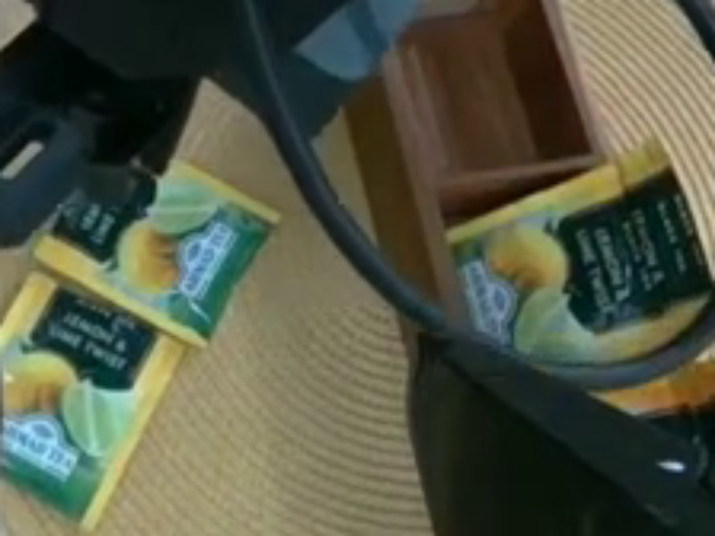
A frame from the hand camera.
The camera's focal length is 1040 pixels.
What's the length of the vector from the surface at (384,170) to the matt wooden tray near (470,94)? 5.4 centimeters.
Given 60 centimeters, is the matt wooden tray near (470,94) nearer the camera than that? Yes.
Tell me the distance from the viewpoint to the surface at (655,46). 48.6 centimeters.
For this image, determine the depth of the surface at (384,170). 40.5 centimeters.
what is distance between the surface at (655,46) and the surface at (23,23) 27.5 centimeters.
